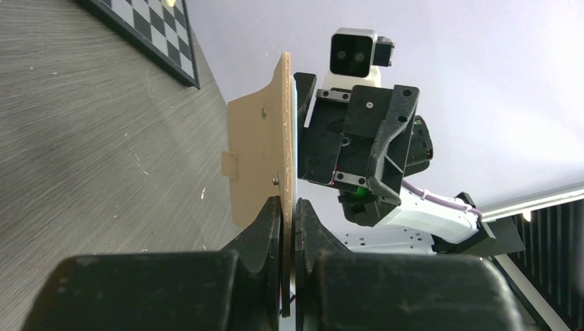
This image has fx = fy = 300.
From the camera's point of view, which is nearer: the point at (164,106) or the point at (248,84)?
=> The point at (164,106)
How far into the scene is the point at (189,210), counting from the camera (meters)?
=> 0.433 m
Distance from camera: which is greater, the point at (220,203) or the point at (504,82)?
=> The point at (504,82)
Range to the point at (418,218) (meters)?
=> 0.437 m
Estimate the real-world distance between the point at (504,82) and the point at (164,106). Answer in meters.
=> 0.747 m
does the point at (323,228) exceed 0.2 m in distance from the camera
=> No
